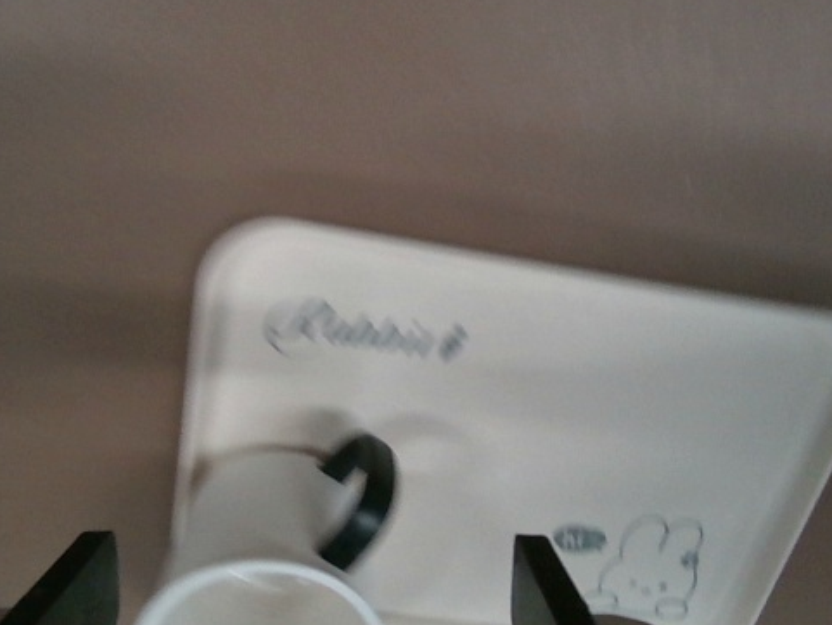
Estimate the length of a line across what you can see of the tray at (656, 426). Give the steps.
Actual size ≈ 30.8 cm
Opposite edges: (186, 411), (806, 517)
Apparent size = √((806 - 186)² + (517 - 411)²) = 629 px
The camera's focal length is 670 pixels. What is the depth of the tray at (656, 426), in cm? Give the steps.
Depth = focal length · actual size / apparent size = 670 · 30.8 / 629 = 32.8 cm
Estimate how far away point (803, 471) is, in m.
0.324
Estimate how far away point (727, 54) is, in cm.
26.1
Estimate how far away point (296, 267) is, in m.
0.282
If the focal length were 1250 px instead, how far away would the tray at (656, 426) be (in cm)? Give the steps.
Depth = focal length · actual size / apparent size = 1250 · 30.8 / 629 = 61.2 cm
